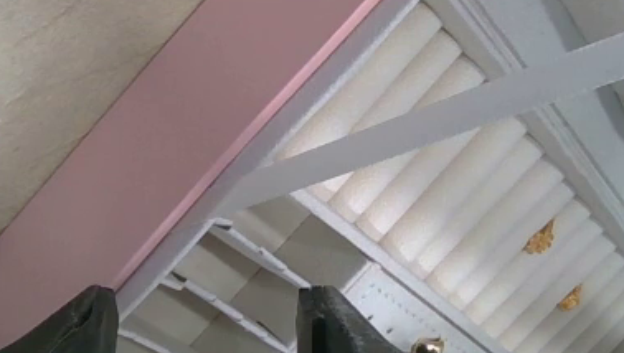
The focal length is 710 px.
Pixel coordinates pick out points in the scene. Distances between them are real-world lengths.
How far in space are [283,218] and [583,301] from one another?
0.138m

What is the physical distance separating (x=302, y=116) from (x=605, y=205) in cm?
13.0

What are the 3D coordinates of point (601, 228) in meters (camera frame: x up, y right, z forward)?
(-0.019, 0.107, 0.274)

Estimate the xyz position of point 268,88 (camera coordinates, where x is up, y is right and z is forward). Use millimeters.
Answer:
(22, -12, 179)

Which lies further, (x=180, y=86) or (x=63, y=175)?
(x=63, y=175)

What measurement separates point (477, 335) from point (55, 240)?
0.153 metres

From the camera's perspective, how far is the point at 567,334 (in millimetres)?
297

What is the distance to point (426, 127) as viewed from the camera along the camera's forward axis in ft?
0.461

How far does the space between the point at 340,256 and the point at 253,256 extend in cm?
2.7

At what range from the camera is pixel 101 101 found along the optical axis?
235 millimetres

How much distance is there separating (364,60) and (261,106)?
2.8 cm

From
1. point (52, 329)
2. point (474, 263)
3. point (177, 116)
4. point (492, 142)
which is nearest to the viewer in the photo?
point (52, 329)

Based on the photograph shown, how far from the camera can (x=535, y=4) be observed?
0.194 m

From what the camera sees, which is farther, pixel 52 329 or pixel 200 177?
pixel 200 177

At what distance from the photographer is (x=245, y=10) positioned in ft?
0.693

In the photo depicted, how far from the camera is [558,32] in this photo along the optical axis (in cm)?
20.3

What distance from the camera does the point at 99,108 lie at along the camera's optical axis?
0.236m

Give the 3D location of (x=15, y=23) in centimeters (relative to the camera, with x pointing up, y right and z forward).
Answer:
(4.7, -9.2, 21.2)

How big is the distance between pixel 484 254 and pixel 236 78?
11.4cm

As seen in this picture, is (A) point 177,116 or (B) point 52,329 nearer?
(B) point 52,329

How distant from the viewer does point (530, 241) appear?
259 mm

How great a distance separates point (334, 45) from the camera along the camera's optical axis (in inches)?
6.89

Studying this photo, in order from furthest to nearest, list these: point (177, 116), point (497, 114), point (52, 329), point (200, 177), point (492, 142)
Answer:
point (492, 142)
point (177, 116)
point (200, 177)
point (497, 114)
point (52, 329)
